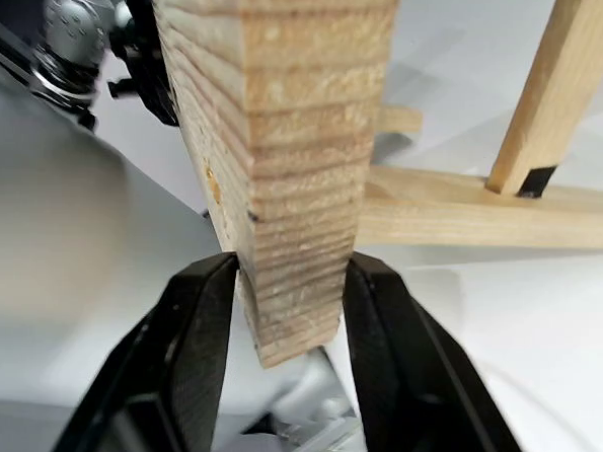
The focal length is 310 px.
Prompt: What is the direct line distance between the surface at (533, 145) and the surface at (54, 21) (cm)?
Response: About 39.4 centimetres.

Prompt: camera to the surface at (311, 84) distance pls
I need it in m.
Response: It's 0.065 metres away.

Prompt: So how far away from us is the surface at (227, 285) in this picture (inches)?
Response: Its depth is about 3.5 inches.

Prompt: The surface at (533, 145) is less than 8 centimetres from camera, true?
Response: Nope.

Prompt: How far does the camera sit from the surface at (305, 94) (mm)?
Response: 65 millimetres.

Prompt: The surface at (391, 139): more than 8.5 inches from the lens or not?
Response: Yep.

